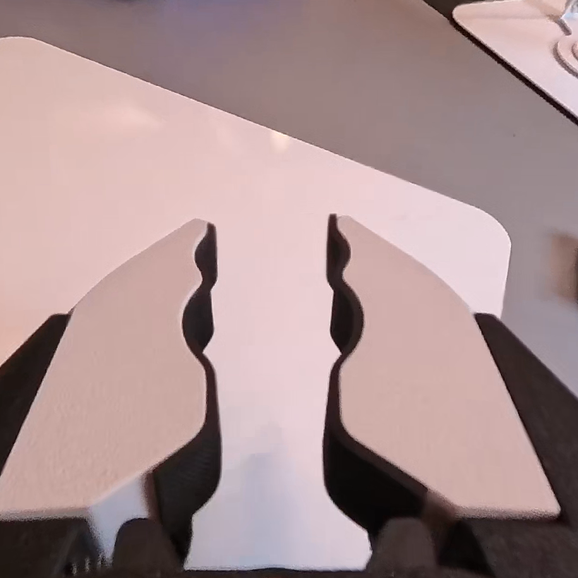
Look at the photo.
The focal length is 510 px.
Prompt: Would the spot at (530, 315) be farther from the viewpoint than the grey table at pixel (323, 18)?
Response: no

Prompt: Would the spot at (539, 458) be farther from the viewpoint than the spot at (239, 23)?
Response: no

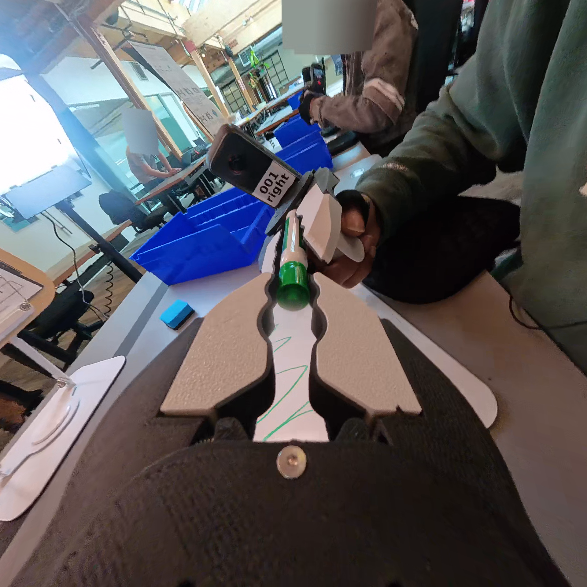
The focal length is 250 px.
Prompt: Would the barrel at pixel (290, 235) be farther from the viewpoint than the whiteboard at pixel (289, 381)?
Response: no

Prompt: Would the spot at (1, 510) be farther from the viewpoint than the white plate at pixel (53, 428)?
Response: no

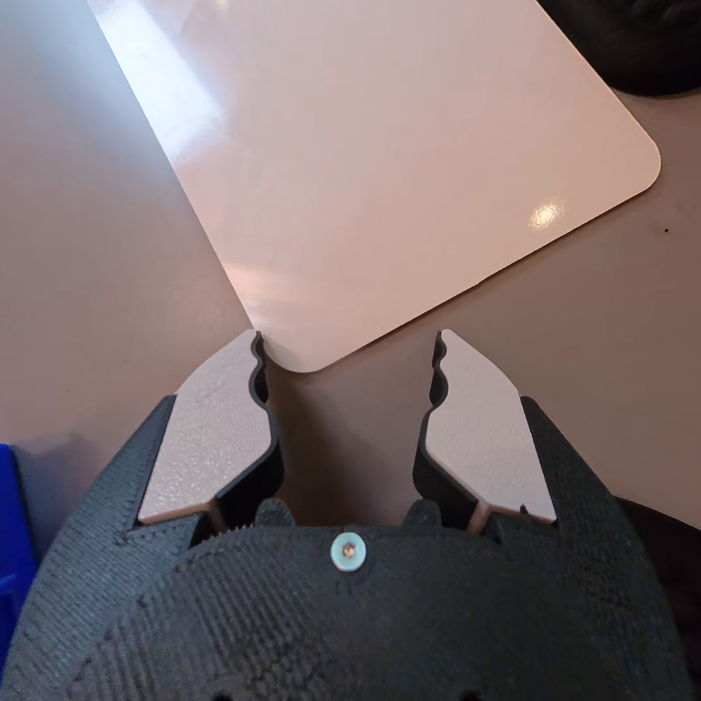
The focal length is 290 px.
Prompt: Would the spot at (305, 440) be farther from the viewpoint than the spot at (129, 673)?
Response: yes

